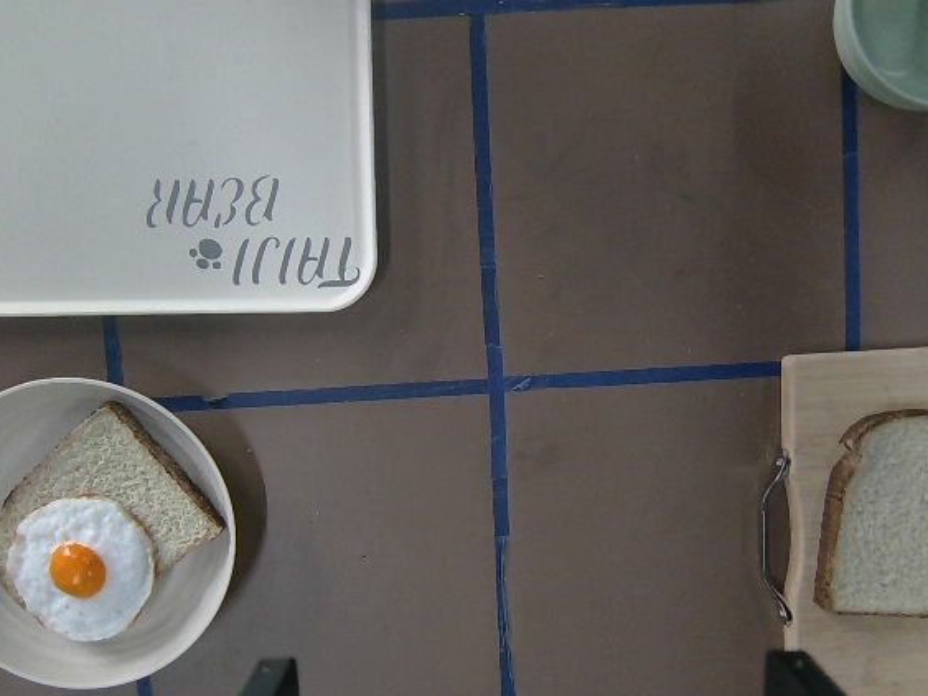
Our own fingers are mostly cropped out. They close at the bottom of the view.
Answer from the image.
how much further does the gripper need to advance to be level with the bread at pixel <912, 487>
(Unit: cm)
32.7cm.

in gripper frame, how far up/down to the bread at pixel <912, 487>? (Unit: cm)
Shift 3.7cm down.

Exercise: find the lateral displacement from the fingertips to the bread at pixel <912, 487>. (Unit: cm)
Estimate: 26.9cm to the right.

